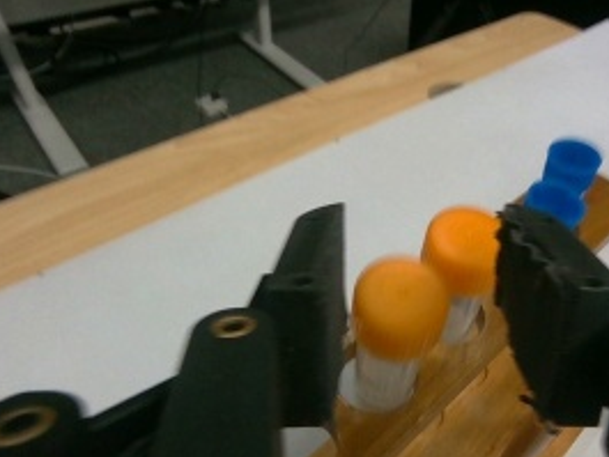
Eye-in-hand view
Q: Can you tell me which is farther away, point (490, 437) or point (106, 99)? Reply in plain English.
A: Point (106, 99) is further away.
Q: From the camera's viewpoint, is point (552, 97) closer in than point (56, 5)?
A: yep
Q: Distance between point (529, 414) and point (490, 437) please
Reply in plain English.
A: approx 0.02 meters
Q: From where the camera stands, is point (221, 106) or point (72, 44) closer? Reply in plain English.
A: That's point (221, 106).
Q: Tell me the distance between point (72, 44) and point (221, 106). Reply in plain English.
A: Around 0.69 meters, point to point.
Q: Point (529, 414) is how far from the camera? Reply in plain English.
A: Approximately 0.19 meters.
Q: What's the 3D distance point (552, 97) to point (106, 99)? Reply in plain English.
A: Somewhere around 1.45 meters.
